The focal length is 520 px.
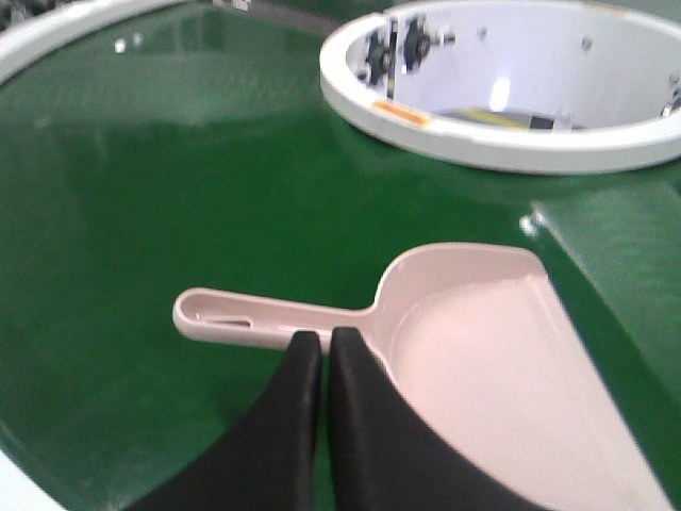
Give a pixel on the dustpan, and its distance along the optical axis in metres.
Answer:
(479, 352), 0.394 metres

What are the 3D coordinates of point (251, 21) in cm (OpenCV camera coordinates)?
(-15.4, -43.1, 108.7)

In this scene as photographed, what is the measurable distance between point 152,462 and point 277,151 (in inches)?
15.63

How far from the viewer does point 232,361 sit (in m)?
0.40

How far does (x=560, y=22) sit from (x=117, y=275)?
948mm

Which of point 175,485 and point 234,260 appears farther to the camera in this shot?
point 234,260

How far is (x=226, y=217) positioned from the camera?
0.54 metres

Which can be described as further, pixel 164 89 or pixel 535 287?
pixel 164 89

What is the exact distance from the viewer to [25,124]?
2.335ft

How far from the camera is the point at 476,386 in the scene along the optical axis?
37.1 cm

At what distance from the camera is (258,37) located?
100.4 centimetres

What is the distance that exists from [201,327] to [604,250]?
38.0 cm

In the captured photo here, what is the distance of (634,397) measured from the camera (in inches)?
14.33

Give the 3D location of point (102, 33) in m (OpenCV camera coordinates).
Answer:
(-0.437, -0.387, 1.037)

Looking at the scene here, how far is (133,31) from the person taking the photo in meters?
1.04

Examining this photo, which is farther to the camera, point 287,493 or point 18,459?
point 18,459

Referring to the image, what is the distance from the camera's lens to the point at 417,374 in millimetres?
379

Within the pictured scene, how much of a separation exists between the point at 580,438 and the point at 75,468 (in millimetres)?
319
